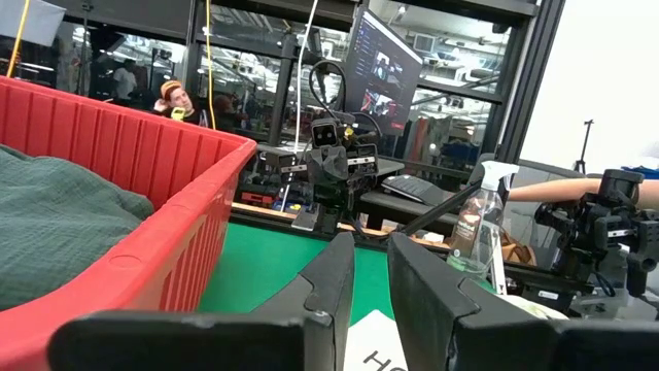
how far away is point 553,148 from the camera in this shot 3.25 m
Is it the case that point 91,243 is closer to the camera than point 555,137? yes
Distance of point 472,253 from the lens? 0.71 m
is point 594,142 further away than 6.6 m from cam no
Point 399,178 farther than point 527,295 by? 0.60 m
